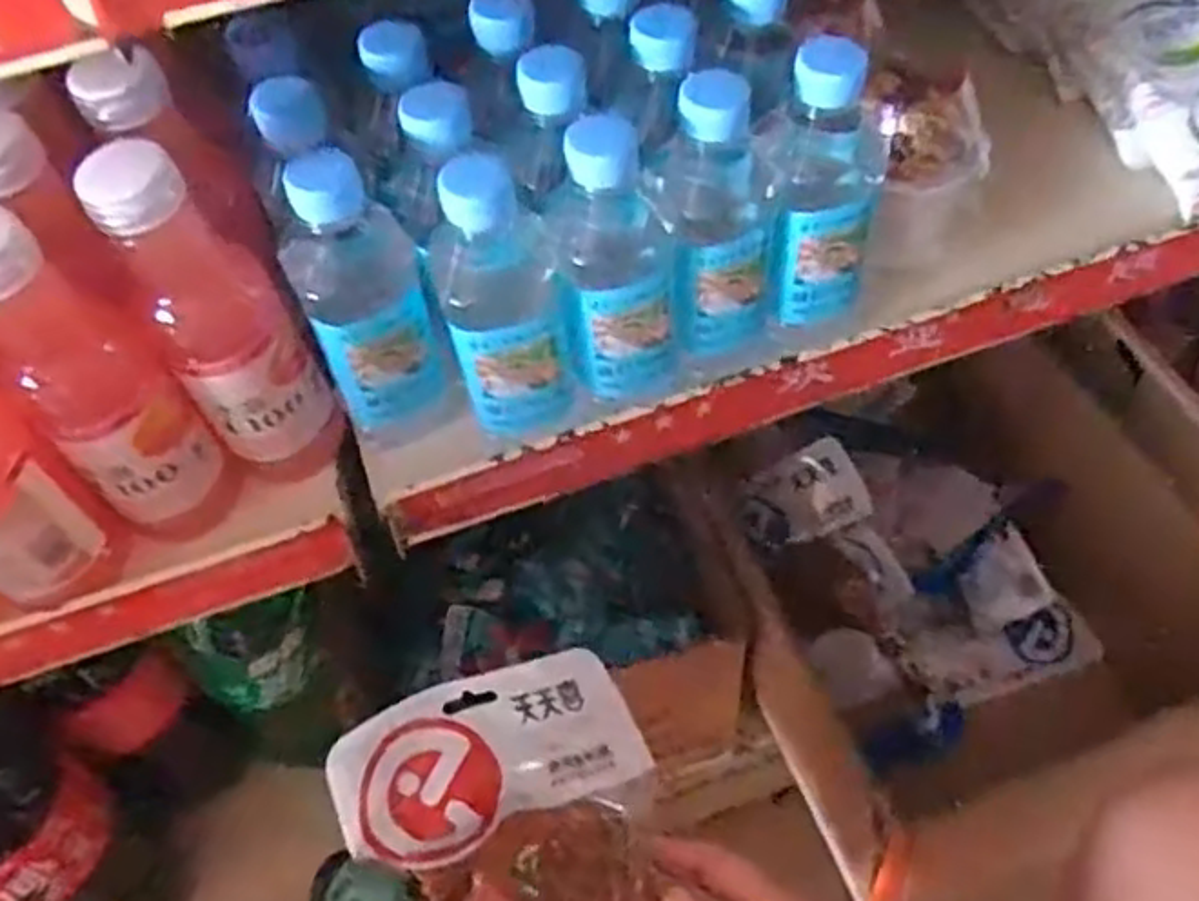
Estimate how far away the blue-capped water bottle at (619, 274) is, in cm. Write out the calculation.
Edge pixels: (581, 115), (649, 392)
Physical span ~ 13.8 cm
Apparent span = sqrt((649 - 581)**2 + (392 - 115)**2) = 285 px
Focal length ~ 1050 px
Depth = focal length * physical span / apparent span = 1050 * 13.8 / 285 = 50.8 cm
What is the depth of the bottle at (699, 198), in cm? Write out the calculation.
Edge pixels: (686, 76), (735, 353)
Physical span ~ 14.0 cm
Apparent span = sqrt((735 - 686)**2 + (353 - 76)**2) = 281 px
Depth = focal length * physical span / apparent span = 1050 * 14.0 / 281 = 52.3 cm
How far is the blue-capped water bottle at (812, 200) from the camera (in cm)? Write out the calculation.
Edge pixels: (810, 37), (836, 318)
Physical span ~ 14.3 cm
Apparent span = sqrt((836 - 810)**2 + (318 - 37)**2) = 282 px
Depth = focal length * physical span / apparent span = 1050 * 14.3 / 282 = 53.2 cm
